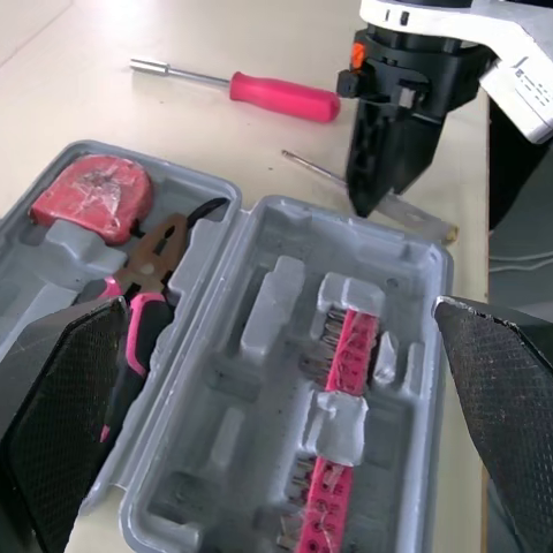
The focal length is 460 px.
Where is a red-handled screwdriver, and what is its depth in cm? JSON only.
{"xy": [278, 95], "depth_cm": 35.4}
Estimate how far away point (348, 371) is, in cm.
21.9
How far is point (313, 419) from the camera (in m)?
0.208
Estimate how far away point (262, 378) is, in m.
0.226
